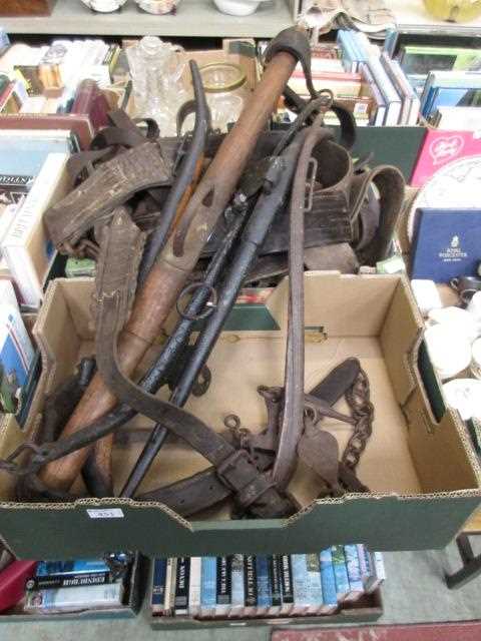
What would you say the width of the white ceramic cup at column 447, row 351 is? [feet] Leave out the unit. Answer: 0.3
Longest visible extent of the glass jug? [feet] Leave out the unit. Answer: 0.7
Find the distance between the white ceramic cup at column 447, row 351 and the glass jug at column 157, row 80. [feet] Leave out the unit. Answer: 2.8
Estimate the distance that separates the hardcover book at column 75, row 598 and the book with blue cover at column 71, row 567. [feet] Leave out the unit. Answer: 0.2
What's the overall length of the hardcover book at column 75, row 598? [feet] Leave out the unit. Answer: 0.6
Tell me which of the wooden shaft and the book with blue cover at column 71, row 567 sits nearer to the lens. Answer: wooden shaft
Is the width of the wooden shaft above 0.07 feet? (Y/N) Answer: Y
